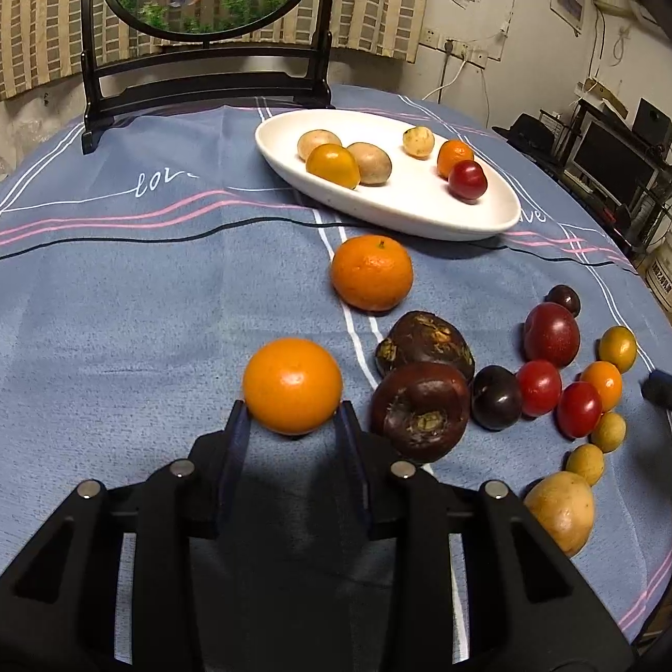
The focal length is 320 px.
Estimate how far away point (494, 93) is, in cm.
85.9
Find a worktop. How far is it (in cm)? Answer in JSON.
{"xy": [84, 336], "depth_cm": 14.0}
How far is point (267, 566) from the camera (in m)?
0.090
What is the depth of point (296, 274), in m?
0.178
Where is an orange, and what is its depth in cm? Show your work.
Pixel: (292, 385)
Edges: (248, 407), (337, 364)
Apparent span = sqrt((337 - 248)**2 + (407 - 364)**2) = 99 px
Actual span ~ 3.5 cm
Distance from the camera = focal length * actual span / apparent span = 320 * 3.5 / 99 = 11.3 cm
